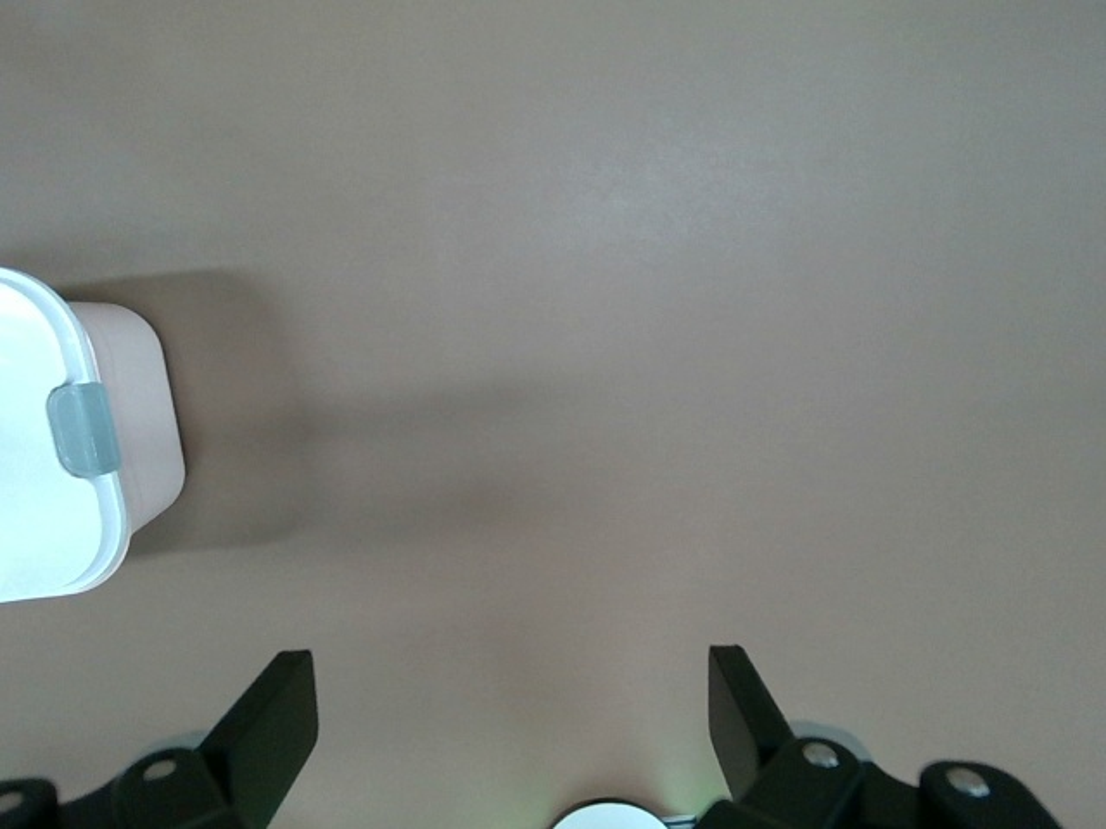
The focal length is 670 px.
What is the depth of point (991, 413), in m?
0.61
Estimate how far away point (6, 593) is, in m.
0.48
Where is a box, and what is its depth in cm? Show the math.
Position in the image: (104, 453)
Edges: (92, 304), (92, 586)
Size in the image = 586 - 304 = 282 px
True size ≈ 21.6 cm
Distance from the camera = focal length × true size / size in the image = 670 × 21.6 / 282 = 51.3 cm
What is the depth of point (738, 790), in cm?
12.4
